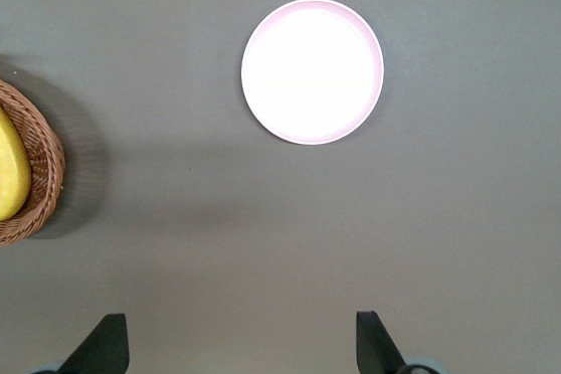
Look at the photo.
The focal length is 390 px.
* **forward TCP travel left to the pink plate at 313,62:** 40.7 centimeters
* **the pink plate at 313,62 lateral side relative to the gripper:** right
